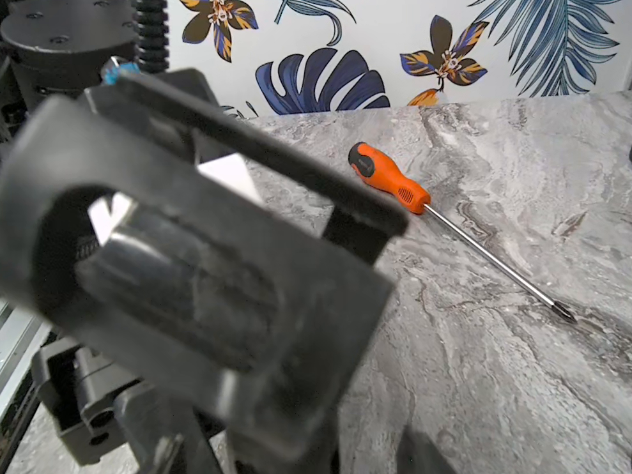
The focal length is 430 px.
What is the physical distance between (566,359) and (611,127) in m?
0.387

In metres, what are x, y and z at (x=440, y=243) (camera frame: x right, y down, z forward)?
(0.109, 0.004, 0.387)

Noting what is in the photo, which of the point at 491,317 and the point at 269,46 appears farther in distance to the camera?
the point at 269,46

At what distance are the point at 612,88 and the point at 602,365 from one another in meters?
0.603

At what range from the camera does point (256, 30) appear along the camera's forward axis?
628 millimetres

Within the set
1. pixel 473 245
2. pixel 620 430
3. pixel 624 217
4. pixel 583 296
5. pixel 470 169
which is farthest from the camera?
pixel 470 169

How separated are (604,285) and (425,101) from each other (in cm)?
44.3

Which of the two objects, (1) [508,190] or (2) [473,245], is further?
(1) [508,190]

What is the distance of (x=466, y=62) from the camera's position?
67.7cm

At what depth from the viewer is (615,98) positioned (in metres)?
0.621

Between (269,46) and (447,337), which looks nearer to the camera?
(447,337)

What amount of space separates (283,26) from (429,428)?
0.554 m

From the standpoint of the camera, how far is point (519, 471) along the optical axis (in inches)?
9.37

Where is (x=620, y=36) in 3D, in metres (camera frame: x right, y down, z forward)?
(0.464, -0.288, 0.668)

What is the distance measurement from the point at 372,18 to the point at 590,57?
1.157 feet

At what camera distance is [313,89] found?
684 mm

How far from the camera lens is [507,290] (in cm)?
34.1

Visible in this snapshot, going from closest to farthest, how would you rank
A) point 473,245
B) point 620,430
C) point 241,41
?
point 620,430 < point 473,245 < point 241,41

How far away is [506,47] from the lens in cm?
66.7

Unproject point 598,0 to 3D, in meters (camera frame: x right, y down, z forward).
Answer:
(0.413, -0.324, 0.637)

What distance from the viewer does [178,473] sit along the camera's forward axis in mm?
83

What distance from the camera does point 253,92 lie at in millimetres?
679
